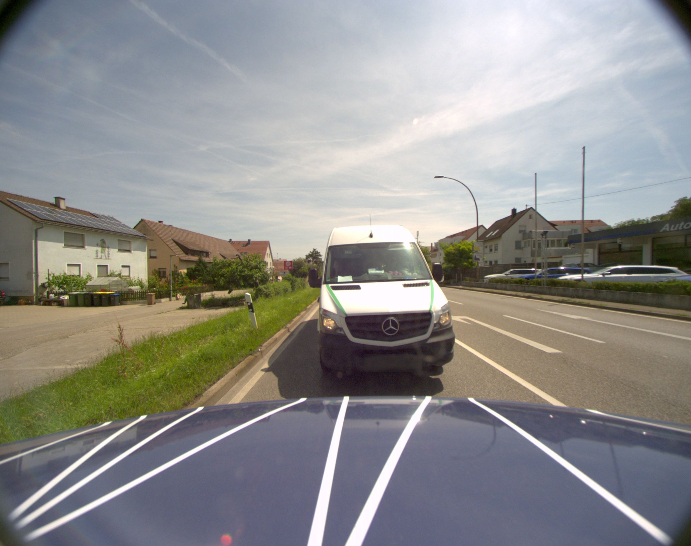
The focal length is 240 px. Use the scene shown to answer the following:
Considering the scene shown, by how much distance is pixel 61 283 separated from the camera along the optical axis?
19.9 m

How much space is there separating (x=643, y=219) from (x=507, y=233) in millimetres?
23929

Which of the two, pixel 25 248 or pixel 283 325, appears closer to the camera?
pixel 283 325

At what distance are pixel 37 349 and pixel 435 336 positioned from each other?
40.5 ft

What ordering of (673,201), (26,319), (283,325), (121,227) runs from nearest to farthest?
(283,325) → (26,319) → (121,227) → (673,201)

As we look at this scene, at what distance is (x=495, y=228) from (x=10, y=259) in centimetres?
6176

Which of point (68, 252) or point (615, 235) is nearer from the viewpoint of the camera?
point (615, 235)

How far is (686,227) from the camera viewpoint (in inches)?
569

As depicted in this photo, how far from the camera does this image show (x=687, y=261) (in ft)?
73.0

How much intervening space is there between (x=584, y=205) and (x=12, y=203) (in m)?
38.9

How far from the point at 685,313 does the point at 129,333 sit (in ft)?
63.0

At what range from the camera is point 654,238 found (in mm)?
17832

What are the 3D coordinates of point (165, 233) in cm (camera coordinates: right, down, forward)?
(-2763, -636, 3690)

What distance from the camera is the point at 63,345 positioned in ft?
26.8

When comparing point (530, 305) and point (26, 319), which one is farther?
point (26, 319)

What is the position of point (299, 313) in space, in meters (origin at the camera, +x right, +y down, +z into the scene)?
(-1.74, 1.41, 8.93)

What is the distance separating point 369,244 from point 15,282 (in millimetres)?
30104

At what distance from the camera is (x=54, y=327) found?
38.3 ft

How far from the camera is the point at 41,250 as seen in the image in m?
19.4

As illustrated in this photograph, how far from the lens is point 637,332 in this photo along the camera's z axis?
5954 mm

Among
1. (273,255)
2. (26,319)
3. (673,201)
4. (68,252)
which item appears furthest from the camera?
(273,255)

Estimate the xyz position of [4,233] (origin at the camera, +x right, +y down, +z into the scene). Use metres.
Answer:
(-26.67, -3.25, 18.93)

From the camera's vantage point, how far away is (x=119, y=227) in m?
27.2
